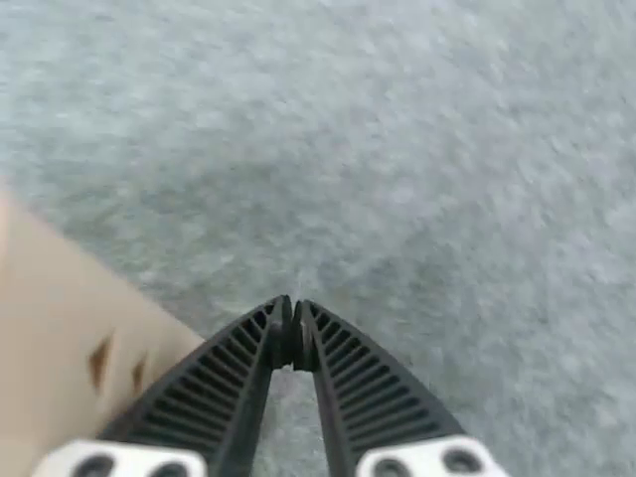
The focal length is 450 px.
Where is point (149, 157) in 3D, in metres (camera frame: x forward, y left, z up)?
(0.236, 0.086, 0.040)

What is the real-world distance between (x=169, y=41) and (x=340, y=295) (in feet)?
0.597

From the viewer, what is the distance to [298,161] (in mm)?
232

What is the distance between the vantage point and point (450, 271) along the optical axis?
0.208m

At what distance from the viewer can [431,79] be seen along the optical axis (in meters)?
0.250

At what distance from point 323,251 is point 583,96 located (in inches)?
6.43

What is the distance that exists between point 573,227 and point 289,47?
0.178 m

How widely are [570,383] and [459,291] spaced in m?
0.056

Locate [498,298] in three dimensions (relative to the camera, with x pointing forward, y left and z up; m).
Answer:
(0.202, -0.082, -0.028)

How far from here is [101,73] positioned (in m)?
0.259

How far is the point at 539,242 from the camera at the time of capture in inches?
8.32

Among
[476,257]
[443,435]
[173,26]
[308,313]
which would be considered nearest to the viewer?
[443,435]

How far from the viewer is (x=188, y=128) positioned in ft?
0.794

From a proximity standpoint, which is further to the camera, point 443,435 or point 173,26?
point 173,26

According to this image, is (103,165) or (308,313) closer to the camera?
(308,313)

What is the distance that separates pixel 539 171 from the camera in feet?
0.739

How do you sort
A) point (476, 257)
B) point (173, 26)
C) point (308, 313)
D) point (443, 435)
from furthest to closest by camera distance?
1. point (173, 26)
2. point (476, 257)
3. point (308, 313)
4. point (443, 435)

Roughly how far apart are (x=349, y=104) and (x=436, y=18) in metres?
0.080

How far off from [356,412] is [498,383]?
0.124 m

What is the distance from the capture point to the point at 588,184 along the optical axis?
221 millimetres

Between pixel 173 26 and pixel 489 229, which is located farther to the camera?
pixel 173 26

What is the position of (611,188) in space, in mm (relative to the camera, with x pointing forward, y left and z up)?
(220, -144, 23)

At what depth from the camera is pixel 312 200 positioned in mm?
223
